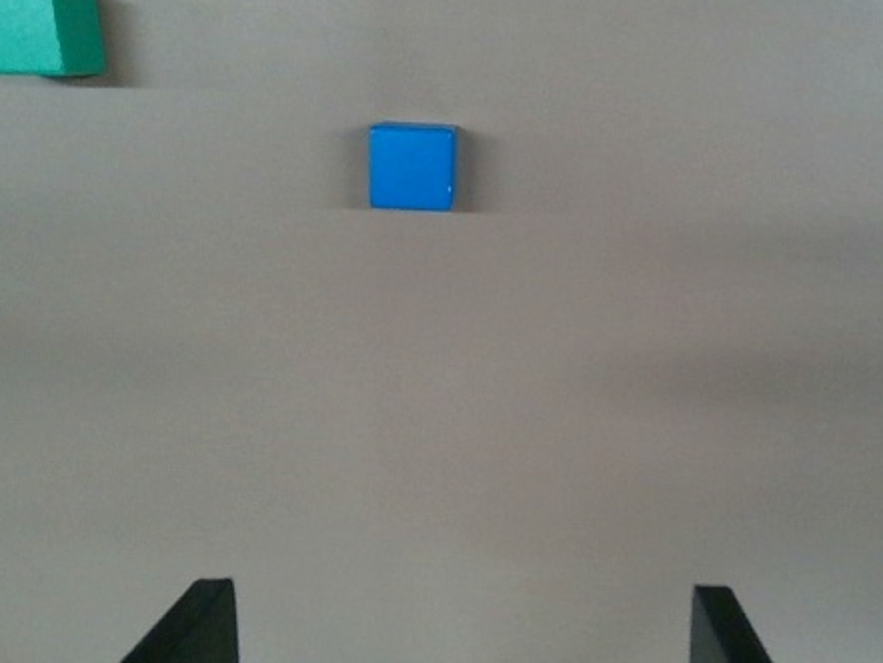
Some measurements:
1. Horizontal and vertical move so the jaws point at the blue block at <413, 155>, in inches? A rough figure will do. Positive means right and up.
[-2, 5]
2. After a 20 inches push forward along its pointing axis, is the end effector still shy of the blue block at <413, 155>? Write 1 for yes and 0 for no.
0
